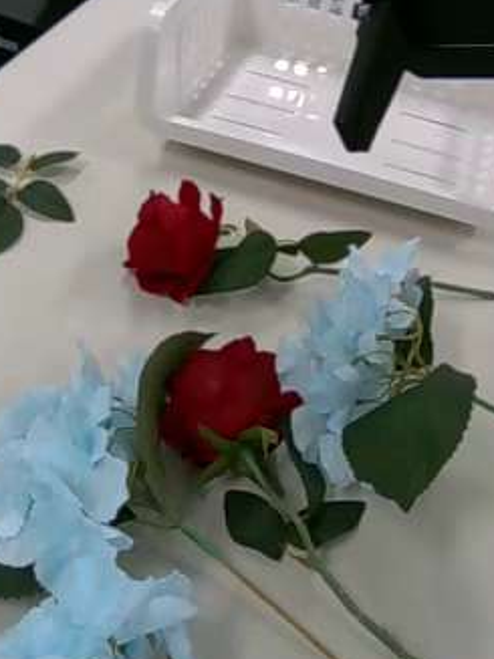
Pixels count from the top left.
Q1. Tell me how much more distant the spot at pixel (180, 208) is than the spot at pixel (146, 557). [inches]
A1. about 5 inches

Q2. the depth at the spot at pixel (174, 281) (inches)?
A2. about 24 inches

Q3. Between the spot at pixel (130, 275) and the spot at pixel (238, 516), which is further from where the shot was taken?
A3. the spot at pixel (130, 275)

Q4. Give the depth of the spot at pixel (49, 180) relative to the camera. [inches]
A4. about 28 inches

Q5. From where this photo was taken, how far away is the spot at pixel (436, 25) (inches)?
A5. about 13 inches

Q6. Please give distance of the spot at pixel (180, 208) from the spot at pixel (174, 281). [inches]
A6. about 2 inches

